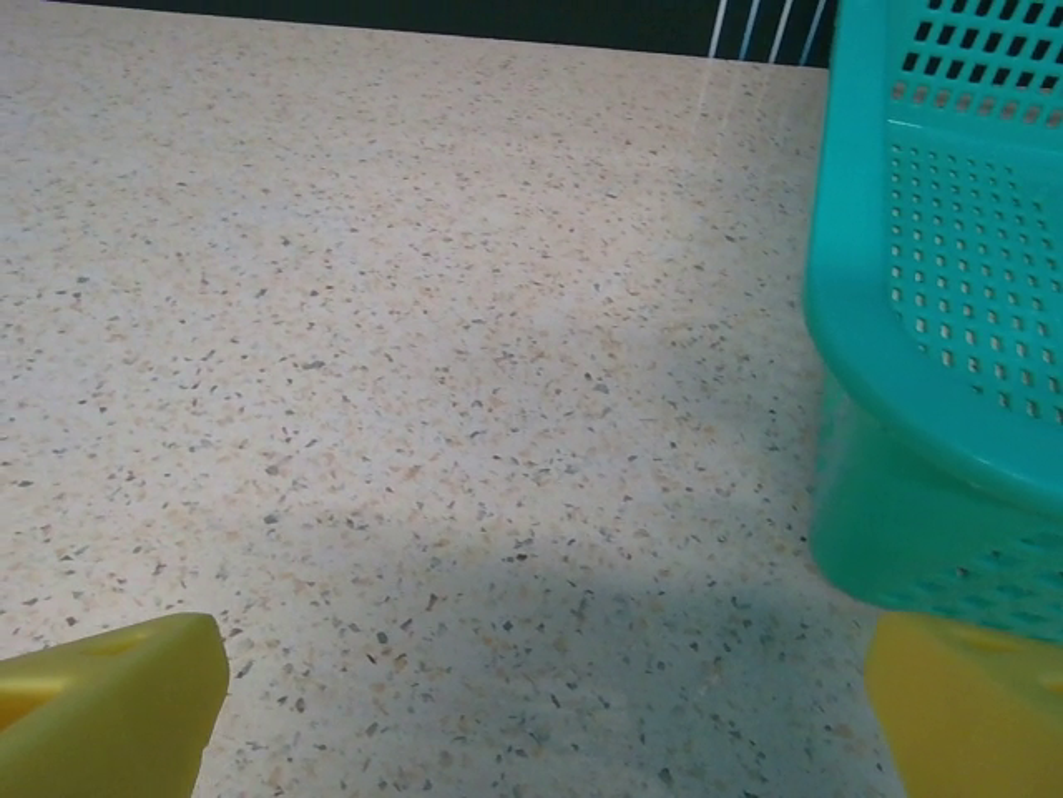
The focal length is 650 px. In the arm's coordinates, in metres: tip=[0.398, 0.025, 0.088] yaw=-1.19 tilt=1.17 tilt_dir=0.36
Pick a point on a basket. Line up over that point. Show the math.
Basket: pixel (935, 278)
Going straight down, the gripper lands at: (527, 769)
Gap right in the image: about 0.165 m
Gap up in the image: about 0.175 m
Image right, in the arm's axes = (cos(yaw), sin(yaw)) = (cos(-1.19), sin(-1.19)) = (0.372, -0.928)
Image up, in the arm's axes = (-sin(yaw), cos(yaw)) = (0.928, 0.372)
Move = gap right * image right + gap up * image up = 0.165 * (0.372, -0.928) + 0.175 * (0.928, 0.372) = (0.224, -0.088) m
Target = tip + move = (0.398, 0.025) + (0.224, -0.088) = (0.622, -0.063) m
Length of the move = sqrt(0.224^2 + (-0.088)^2) = 0.241 m
Already lined up (within 0.02 m)? 0.241 >= 0.02, so no
